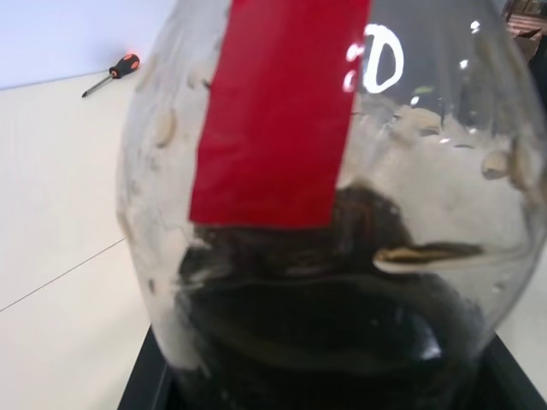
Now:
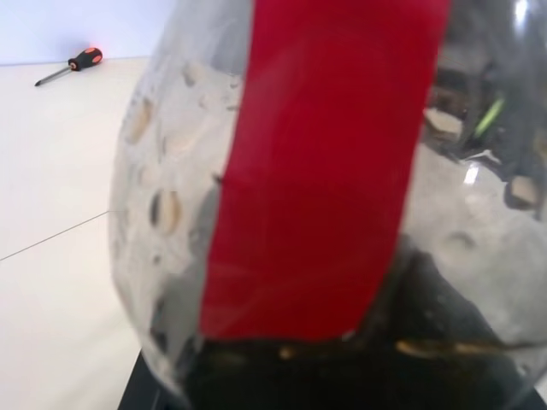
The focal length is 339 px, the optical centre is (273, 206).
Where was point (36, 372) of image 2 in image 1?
[108, 386]
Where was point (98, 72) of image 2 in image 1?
[137, 77]
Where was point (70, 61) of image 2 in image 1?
[111, 70]
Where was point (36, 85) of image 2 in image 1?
[83, 96]
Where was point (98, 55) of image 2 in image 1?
[136, 60]
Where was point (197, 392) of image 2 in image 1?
on the gripper
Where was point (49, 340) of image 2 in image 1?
[117, 352]
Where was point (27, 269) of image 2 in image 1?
[90, 280]
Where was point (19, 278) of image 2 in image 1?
[83, 289]
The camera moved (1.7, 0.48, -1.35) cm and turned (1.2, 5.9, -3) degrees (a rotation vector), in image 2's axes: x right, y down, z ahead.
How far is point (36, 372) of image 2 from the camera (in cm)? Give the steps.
Match in image 1: (108, 386)
Lens distortion: small
Without the rotation = (108, 386) rotated by (-1.2, -5.9, 3) degrees = (50, 396)
Shift in y = 396 - 372 = 24 px
Pixels from centre = 396 - 206 = 190 px
Depth = (focal length * move down - pixels from centre * move ahead) / shift = (339 * 0.48 - 190 * (-1.35)) / 24 = (162.72 - (-256.5)) / 24 = 419.22 / 24 = 17.5 cm
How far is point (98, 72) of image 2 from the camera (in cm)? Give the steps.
Match in image 1: (137, 77)
Lens distortion: small
Without the rotation = (137, 77) rotated by (-1.2, -5.9, 3) degrees = (103, 71)
Shift in x = 103 - 98 = 5 px, too small to triangulate
Depth: about 58.4 cm
